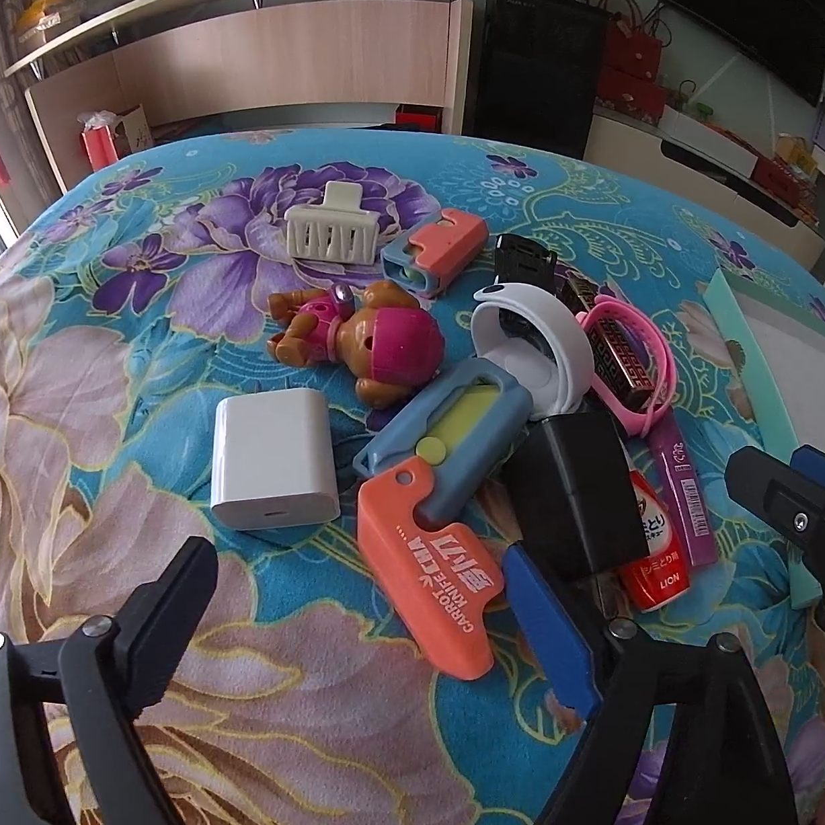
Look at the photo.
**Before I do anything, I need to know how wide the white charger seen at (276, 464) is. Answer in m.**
Approximately 0.041m.

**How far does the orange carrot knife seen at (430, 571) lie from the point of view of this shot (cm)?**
Estimated at 11.3cm.

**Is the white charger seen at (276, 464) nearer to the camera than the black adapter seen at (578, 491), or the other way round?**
the black adapter

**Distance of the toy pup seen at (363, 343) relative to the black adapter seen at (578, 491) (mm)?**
My estimate is 91mm.

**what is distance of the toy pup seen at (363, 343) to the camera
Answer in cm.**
15.0cm or so.

